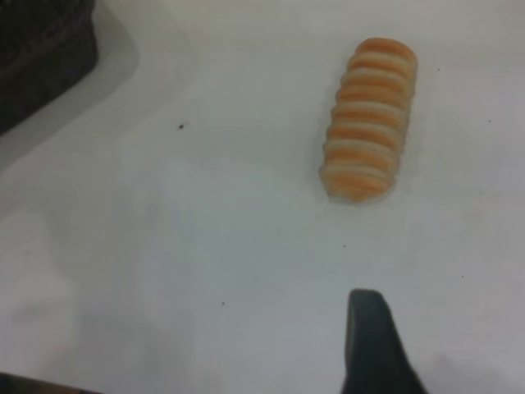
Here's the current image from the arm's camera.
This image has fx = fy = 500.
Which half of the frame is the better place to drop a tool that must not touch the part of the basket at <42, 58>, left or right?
right
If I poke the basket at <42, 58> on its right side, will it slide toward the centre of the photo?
no
